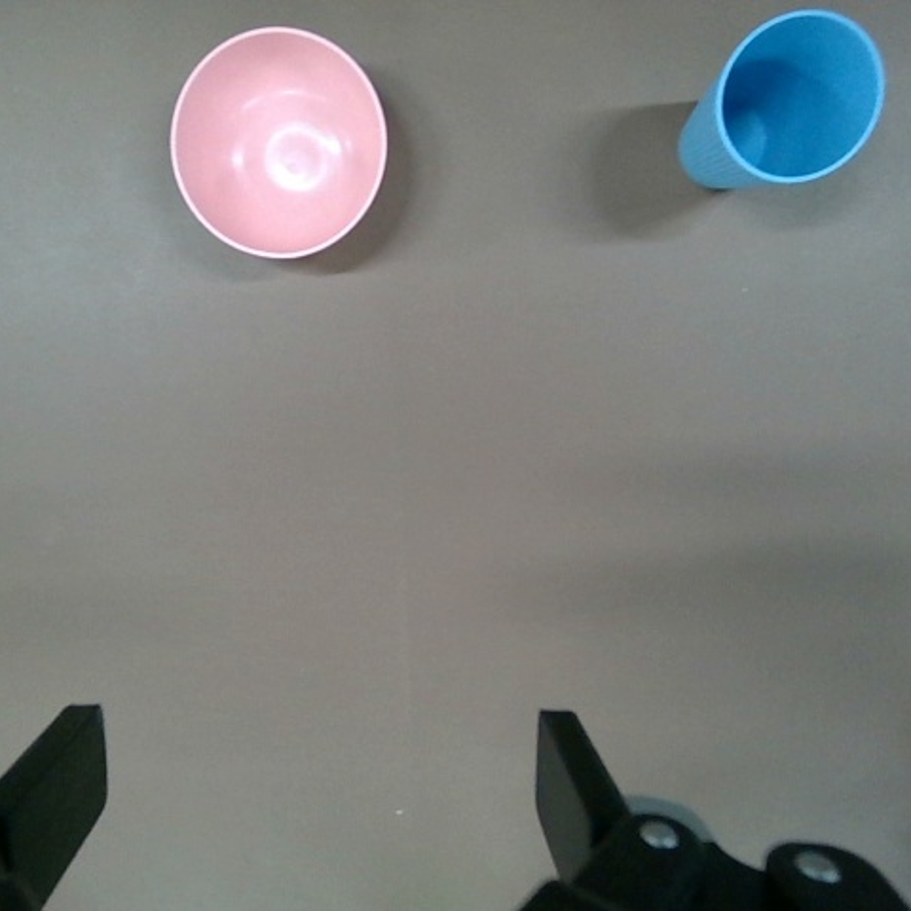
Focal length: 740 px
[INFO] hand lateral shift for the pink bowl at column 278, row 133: Left: 2in.
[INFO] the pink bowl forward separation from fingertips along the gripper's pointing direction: 14in.
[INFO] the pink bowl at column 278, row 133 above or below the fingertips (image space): Above.
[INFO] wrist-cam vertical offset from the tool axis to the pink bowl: Up: 9in.
